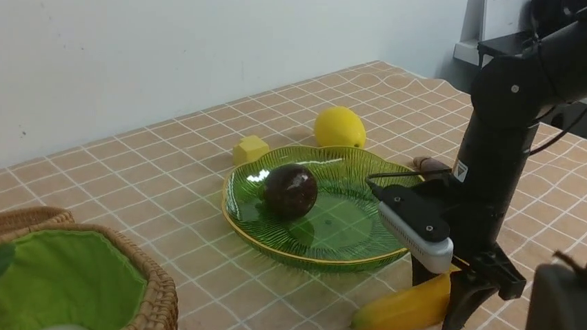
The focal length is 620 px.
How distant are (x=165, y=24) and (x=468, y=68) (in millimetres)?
890

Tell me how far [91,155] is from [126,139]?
6.4 centimetres

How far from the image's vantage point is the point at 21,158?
0.845 m

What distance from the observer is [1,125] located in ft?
2.653

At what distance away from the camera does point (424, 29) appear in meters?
1.366

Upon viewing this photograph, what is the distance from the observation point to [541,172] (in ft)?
2.971

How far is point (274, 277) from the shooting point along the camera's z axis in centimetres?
67.2

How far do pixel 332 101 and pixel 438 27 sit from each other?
429 mm

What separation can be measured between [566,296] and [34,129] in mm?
838

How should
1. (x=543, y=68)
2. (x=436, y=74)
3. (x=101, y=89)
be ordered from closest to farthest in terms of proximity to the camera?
(x=543, y=68)
(x=101, y=89)
(x=436, y=74)

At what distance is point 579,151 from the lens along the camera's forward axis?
3.204 feet

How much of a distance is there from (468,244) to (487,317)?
0.451 feet

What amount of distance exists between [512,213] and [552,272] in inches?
28.97

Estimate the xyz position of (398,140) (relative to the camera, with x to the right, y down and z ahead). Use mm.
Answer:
(169, -40, 992)

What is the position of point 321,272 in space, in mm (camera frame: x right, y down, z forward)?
(29, 114, 659)

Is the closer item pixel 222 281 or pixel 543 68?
pixel 543 68

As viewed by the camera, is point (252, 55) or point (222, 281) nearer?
point (222, 281)

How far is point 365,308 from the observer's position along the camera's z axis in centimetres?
57.8

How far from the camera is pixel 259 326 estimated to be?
609 mm

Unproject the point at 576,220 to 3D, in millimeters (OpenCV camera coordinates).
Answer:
(368, 72, 792)

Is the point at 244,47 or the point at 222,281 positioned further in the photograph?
the point at 244,47

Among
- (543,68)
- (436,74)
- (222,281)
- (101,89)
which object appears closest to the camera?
(543,68)

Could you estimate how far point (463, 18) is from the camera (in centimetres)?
145.4
